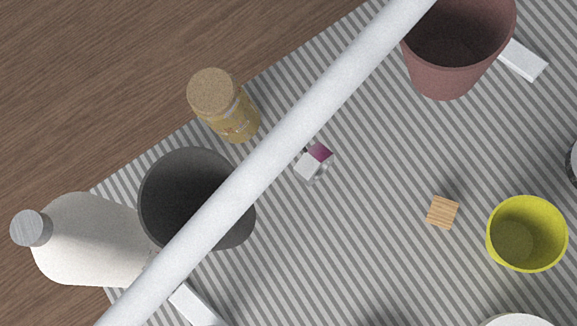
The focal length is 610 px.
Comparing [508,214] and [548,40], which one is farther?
[548,40]

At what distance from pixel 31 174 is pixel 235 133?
1.034m

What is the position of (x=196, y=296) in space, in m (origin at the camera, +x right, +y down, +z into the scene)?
(-0.115, 0.168, 0.772)

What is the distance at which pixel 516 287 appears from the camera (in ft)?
2.366

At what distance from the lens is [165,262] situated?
427mm

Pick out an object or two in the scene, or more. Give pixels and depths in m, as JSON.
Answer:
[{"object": "block", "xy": [442, 212], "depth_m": 0.725}, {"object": "bottle", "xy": [86, 240], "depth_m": 0.546}, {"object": "cup", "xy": [185, 194], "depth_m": 0.570}]

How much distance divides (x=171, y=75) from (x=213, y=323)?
3.162 feet

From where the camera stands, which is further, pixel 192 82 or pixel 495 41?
pixel 192 82

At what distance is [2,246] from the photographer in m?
1.574

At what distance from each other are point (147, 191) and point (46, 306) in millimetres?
1163

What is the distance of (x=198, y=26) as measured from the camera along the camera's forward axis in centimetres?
161.7

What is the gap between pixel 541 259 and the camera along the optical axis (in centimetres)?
66.6

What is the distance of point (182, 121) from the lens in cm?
156.5

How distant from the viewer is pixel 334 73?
43.6 cm

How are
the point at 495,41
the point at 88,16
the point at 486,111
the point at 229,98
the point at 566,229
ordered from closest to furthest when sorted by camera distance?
the point at 495,41
the point at 566,229
the point at 229,98
the point at 486,111
the point at 88,16

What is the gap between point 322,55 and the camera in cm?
82.7

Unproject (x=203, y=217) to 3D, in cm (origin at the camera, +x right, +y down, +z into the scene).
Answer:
(-5.9, 3.8, 42.9)

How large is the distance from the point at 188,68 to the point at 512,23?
123.4 centimetres
